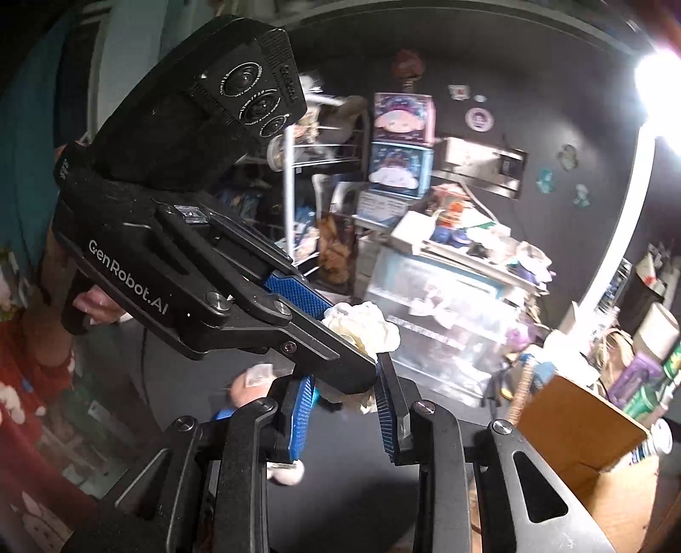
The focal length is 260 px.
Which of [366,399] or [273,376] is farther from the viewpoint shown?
[273,376]

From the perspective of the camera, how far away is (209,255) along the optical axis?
0.073 meters

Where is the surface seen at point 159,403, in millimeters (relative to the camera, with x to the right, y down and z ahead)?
(-255, 161, 280)

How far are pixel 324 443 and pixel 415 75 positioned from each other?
1.875 feet

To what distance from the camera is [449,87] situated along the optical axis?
370 millimetres

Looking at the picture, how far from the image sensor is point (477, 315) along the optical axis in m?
0.334

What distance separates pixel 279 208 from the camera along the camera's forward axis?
0.442 m

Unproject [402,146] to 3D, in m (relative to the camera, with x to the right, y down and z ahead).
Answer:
(0.101, -0.230, 0.368)

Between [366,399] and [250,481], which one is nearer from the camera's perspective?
[250,481]

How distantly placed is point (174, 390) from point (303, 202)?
408 millimetres

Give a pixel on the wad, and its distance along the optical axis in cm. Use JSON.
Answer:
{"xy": [366, 330], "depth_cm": 12.6}

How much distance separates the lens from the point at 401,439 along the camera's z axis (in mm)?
71

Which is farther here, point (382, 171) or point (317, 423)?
point (382, 171)

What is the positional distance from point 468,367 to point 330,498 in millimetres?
254

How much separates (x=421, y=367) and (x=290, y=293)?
29.3 cm

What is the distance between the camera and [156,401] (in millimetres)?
282

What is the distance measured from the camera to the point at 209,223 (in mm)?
115

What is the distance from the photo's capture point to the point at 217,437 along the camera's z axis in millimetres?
65
